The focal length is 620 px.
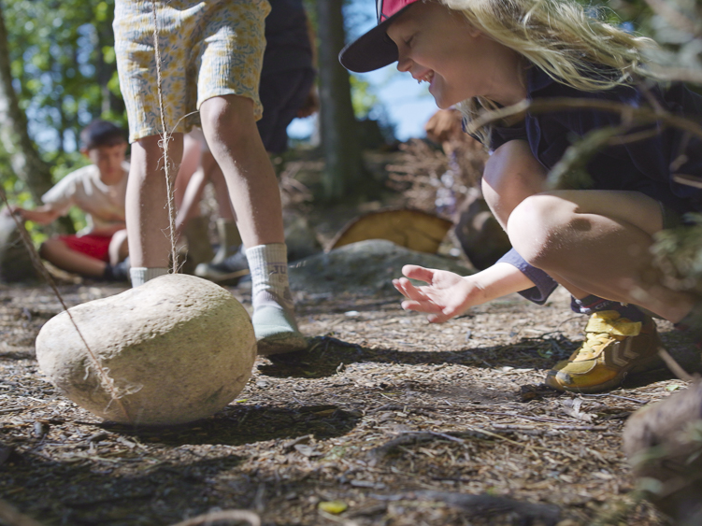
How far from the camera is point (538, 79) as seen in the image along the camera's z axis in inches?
76.2

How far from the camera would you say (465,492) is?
129cm

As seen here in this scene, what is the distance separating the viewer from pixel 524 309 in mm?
3522

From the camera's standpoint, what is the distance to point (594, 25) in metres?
1.96

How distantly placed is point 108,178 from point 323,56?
5.81m

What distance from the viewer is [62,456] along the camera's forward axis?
1.53 metres

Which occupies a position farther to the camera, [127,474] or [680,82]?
[680,82]

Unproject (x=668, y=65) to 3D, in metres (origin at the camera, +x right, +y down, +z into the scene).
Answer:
(0.59, -0.37, 1.17)

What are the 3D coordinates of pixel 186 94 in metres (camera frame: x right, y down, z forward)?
(-0.69, -0.70, 2.58)

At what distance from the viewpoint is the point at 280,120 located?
3966 mm

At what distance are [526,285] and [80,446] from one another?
1.52 metres

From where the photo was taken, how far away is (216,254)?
6.28 metres

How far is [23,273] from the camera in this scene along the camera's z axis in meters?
5.62

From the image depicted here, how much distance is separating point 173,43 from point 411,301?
4.66ft

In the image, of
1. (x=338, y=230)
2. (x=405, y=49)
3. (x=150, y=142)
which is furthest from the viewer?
(x=338, y=230)

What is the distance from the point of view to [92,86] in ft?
60.3

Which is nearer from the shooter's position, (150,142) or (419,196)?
(150,142)

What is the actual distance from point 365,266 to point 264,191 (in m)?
2.40

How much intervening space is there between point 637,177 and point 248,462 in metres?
1.42

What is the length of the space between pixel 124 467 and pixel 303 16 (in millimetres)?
3128

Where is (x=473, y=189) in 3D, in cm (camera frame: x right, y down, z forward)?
(108, -65, 553)

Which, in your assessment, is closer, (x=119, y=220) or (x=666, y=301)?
(x=666, y=301)

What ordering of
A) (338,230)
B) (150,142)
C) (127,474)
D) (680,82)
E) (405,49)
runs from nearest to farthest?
1. (127,474)
2. (680,82)
3. (405,49)
4. (150,142)
5. (338,230)
